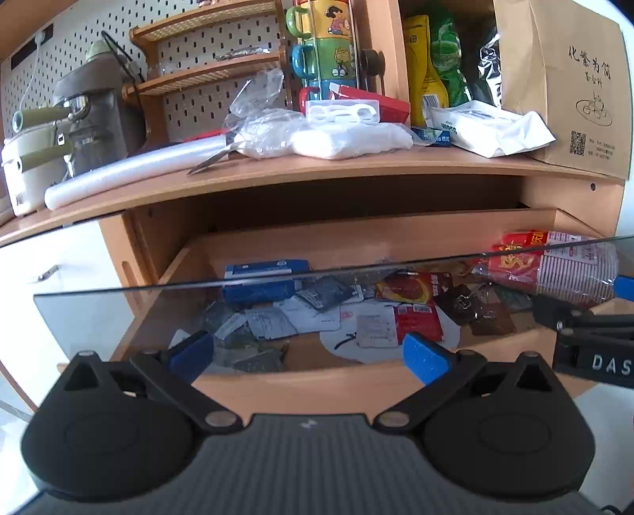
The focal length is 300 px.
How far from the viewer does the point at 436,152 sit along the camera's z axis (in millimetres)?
302

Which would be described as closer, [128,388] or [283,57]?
[128,388]

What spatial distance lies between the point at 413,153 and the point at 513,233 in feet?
0.846

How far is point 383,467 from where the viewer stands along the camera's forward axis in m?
0.044

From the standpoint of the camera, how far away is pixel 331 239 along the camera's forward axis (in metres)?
0.448

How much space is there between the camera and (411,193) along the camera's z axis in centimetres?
58.9

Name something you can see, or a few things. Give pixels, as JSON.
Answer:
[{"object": "blue box", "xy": [260, 292]}]

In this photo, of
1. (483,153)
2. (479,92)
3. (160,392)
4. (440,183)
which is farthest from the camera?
(440,183)

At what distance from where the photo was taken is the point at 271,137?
280mm

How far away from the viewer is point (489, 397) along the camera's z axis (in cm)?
6.1

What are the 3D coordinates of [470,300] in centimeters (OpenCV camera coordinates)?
(22.3, 5.3, 36.0)

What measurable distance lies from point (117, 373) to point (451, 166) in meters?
0.304

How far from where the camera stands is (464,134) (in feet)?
0.981

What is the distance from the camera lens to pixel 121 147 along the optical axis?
428 mm

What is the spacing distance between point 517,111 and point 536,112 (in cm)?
5.5

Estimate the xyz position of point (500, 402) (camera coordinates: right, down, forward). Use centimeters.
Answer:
(5.0, 3.7, 5.8)

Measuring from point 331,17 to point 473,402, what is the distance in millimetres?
506

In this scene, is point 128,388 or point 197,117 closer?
point 128,388
